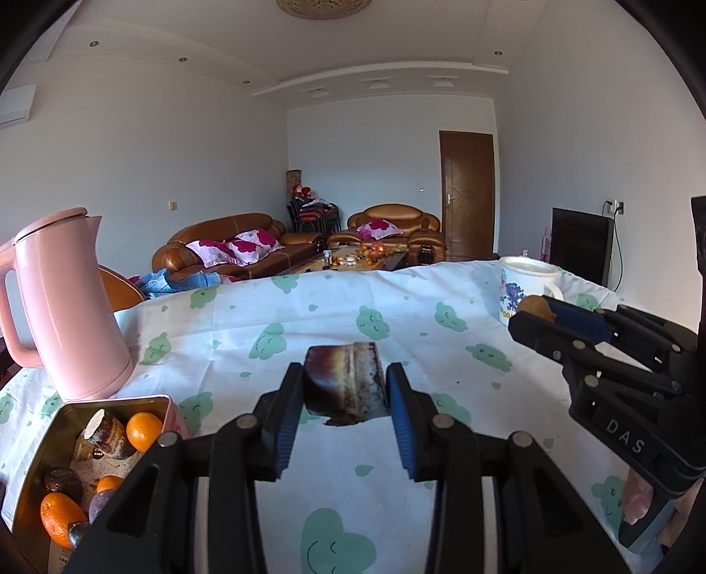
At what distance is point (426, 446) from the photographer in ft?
0.229

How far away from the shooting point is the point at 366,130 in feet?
12.189

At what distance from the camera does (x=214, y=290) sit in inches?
15.19

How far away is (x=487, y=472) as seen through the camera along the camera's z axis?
60 millimetres

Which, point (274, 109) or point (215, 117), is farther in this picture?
point (274, 109)

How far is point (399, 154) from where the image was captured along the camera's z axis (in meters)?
3.728

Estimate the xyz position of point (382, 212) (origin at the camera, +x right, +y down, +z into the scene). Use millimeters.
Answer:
(539, -1302, 3738)

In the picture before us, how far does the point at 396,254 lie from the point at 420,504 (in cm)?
224.7

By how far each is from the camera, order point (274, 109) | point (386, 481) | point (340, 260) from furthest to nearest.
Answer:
point (274, 109) > point (340, 260) > point (386, 481)

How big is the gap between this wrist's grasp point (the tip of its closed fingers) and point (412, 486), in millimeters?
106

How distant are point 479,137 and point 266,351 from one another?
4.532 metres

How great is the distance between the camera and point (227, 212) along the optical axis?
3.088 metres

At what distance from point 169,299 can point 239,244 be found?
2.375 metres

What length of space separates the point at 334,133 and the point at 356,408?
4.722 meters

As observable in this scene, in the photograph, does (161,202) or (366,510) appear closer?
(366,510)

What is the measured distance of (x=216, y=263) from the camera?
2.117 meters

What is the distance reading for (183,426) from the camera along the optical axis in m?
0.177

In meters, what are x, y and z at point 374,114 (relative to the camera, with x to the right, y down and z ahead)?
(0.473, -3.035, 3.579)

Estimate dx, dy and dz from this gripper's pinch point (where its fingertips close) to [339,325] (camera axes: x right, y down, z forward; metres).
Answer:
(-0.009, -0.002, 0.245)

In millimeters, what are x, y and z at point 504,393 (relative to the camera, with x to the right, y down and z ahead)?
(160, 92, 227)

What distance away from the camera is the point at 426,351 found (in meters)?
0.314

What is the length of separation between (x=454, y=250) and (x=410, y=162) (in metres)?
1.562

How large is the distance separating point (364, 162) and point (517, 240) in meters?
2.617

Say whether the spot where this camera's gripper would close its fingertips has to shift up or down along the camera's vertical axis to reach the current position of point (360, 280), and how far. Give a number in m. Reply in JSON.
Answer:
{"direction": "up", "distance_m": 0.068}

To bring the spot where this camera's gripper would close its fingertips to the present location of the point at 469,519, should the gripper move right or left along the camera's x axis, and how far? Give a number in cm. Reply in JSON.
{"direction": "right", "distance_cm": 2.7}

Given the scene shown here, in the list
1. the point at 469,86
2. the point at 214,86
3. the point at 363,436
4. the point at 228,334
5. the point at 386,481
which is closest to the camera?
the point at 386,481

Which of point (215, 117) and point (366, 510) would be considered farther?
point (215, 117)
